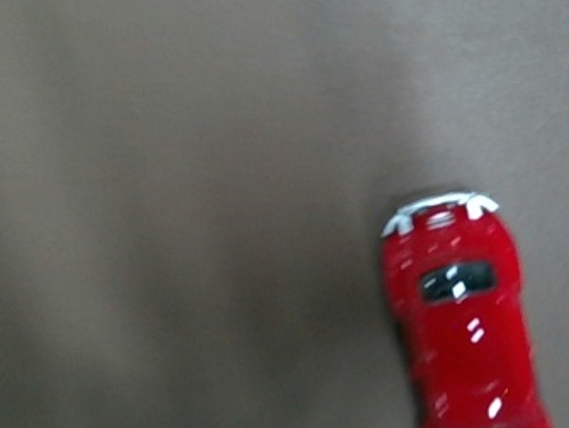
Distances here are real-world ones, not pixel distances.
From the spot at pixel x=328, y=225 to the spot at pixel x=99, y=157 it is 8 cm.
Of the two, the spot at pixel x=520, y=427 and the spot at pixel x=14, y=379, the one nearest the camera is the spot at pixel x=520, y=427.
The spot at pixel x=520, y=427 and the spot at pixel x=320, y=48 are 14 cm apart.
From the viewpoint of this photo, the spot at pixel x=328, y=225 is 23 cm away.
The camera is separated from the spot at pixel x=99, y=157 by 24 cm.
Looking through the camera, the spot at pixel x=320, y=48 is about 22 cm away.
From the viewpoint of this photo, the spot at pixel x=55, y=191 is 24 cm away.
